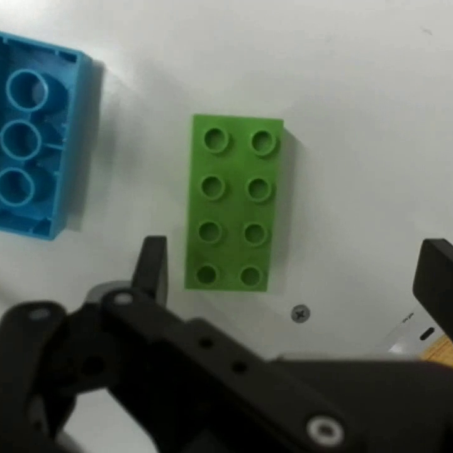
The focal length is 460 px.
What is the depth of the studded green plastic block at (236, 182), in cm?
17.2
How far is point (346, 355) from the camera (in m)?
0.205
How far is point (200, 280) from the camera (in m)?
0.173
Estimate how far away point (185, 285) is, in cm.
17.5
